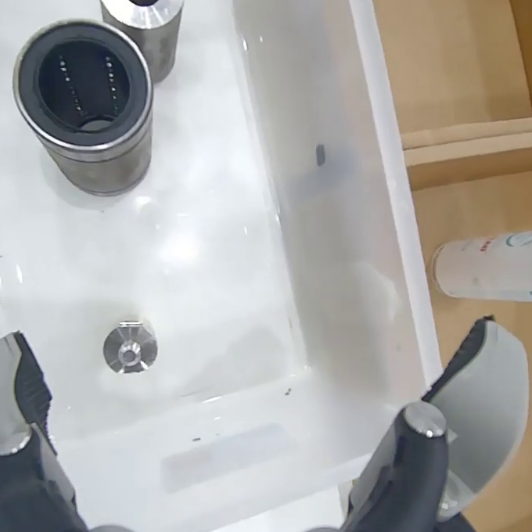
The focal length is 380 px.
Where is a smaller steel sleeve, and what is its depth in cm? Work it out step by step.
Position in the image: (142, 5)
Opposite edges: (102, 14), (181, 14)
Span in pixels = 181 − 102 = 79 px
Real span ≈ 3.5 cm
Depth = focal length × real span / span in pixels = 380 × 3.5 / 79 = 16.8 cm
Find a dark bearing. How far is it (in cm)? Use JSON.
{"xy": [85, 114], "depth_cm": 19.6}
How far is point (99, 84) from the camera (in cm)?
17.1
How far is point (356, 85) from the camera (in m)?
0.142
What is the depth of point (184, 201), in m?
0.218
